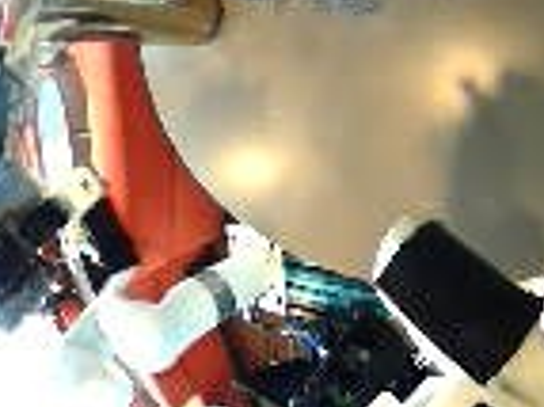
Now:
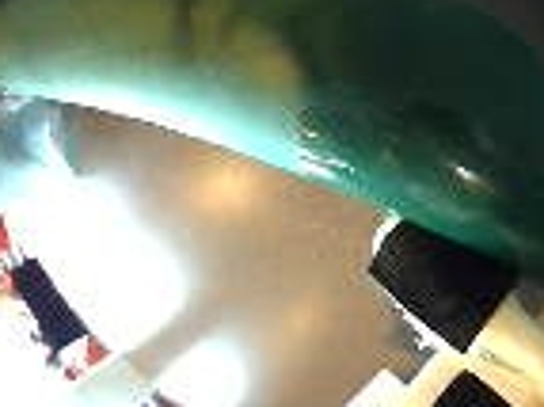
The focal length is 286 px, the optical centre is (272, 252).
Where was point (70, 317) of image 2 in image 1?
[126, 246]
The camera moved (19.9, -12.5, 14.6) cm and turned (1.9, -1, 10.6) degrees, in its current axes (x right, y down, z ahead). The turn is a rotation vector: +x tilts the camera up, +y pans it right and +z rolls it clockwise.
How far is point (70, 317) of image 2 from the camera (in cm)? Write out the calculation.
Match in image 1: (126, 246)
Lens distortion: too large to triangulate
Depth ≈ 89.9 cm
